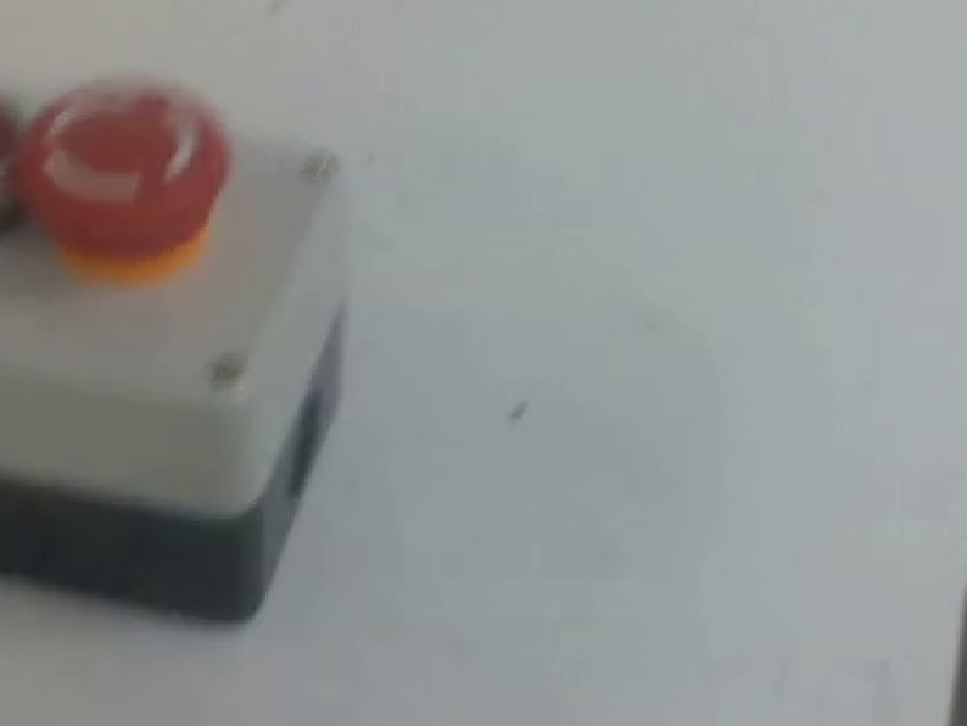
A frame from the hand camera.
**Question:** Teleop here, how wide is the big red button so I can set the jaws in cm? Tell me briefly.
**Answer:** Around 3.8 cm across.

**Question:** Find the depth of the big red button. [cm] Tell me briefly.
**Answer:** Looks like 27.1 cm.

